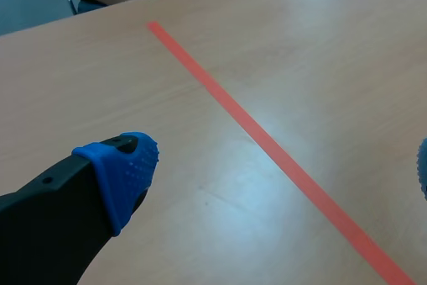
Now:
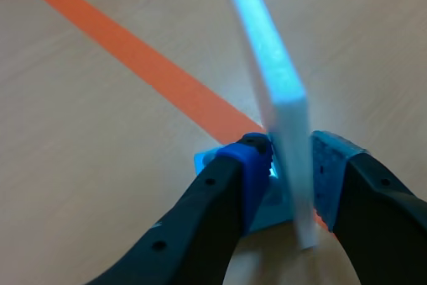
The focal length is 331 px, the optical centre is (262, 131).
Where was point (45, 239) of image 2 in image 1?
[187, 158]
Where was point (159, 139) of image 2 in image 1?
[233, 132]
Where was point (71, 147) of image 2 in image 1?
[196, 127]
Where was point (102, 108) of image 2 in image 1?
[209, 114]
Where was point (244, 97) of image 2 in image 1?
[270, 123]
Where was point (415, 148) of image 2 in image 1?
[332, 155]
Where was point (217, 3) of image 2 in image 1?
[264, 77]
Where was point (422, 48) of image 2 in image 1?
[347, 118]
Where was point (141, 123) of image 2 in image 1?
[226, 124]
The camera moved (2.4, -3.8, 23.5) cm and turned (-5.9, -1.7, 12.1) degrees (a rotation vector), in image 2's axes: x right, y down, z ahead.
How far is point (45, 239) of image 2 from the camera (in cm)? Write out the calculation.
Same point in image 1: (187, 158)
Lens distortion: small
With the camera's turn undone = (187, 158) rotated by (5.9, 1.7, -12.1) degrees = (201, 138)
Disparity in x = 201 - 45 = 156 px
Pixels from centre = 201 - 262 = -61 px
Depth = (focal length · move right - pixels from centre · move ahead) / disparity = (331 · 2.4 - (-61) · 23.5) / 156 = (794.4 - (-1433.5)) / 156 = 2227.9 / 156 = 14.3 cm
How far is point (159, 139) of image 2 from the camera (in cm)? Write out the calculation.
Same point in image 1: (233, 132)
Lens distortion: small
With the camera's turn undone = (233, 132) rotated by (5.9, 1.7, -12.1) degrees = (240, 103)
Disparity in x = 240 - 159 = 81 px
Pixels from centre = 240 - 262 = -22 px
Depth = (focal length · move right - pixels from centre · move ahead) / disparity = (331 · 2.4 - (-22) · 23.5) / 81 = (794.4 - (-517)) / 81 = 1311.4 / 81 = 16.2 cm
